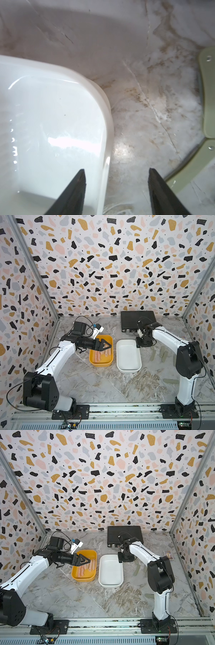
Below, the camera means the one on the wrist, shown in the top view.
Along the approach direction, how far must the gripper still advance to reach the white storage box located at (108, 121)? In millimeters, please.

about 15 millimeters

